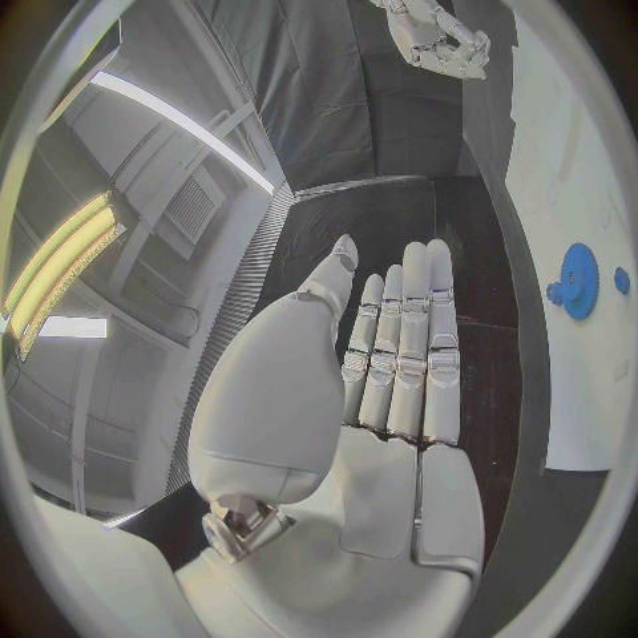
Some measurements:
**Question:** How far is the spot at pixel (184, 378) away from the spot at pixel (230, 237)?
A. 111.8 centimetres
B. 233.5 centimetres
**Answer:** A. 111.8 centimetres

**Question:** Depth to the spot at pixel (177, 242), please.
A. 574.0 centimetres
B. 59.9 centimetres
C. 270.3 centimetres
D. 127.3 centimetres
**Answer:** D. 127.3 centimetres

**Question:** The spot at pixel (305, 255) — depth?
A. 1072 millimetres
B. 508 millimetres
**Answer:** A. 1072 millimetres

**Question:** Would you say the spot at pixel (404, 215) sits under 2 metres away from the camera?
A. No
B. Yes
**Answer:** B. Yes

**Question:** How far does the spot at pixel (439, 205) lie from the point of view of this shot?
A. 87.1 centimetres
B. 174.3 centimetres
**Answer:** A. 87.1 centimetres

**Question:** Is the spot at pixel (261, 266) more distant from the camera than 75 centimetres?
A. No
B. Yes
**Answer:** B. Yes

